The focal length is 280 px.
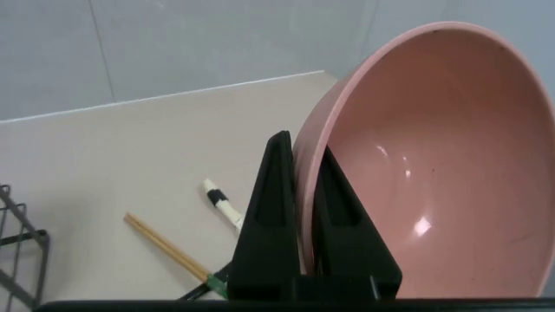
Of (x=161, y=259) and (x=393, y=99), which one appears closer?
(x=393, y=99)

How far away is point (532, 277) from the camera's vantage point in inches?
5.45

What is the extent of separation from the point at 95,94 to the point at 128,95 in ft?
0.211

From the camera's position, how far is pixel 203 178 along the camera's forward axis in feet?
1.621

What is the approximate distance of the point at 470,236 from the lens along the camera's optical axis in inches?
6.21

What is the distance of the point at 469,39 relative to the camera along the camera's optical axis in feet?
0.366

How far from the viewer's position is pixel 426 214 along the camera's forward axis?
0.550 ft

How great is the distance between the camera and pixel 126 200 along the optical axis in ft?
1.429

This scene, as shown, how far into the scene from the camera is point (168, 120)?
62.8 centimetres

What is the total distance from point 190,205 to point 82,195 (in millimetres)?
164

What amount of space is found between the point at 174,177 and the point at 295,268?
457 mm

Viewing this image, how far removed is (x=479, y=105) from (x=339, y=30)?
0.804 meters

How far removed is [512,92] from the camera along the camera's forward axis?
0.132 metres

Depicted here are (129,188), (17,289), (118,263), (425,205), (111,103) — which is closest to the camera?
(425,205)

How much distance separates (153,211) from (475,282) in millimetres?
400

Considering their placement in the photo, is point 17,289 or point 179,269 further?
point 179,269

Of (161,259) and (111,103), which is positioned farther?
(111,103)

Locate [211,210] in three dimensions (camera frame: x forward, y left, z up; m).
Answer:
(0.439, 0.100, -0.078)

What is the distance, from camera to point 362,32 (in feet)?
2.995

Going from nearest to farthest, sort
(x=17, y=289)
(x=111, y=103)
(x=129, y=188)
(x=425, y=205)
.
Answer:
(x=425, y=205) → (x=17, y=289) → (x=129, y=188) → (x=111, y=103)

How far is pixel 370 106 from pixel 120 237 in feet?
1.234

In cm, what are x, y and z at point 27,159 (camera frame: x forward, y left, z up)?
(47.9, 42.3, 0.2)

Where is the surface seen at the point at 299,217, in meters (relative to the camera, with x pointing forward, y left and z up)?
(0.087, -0.007, -0.018)
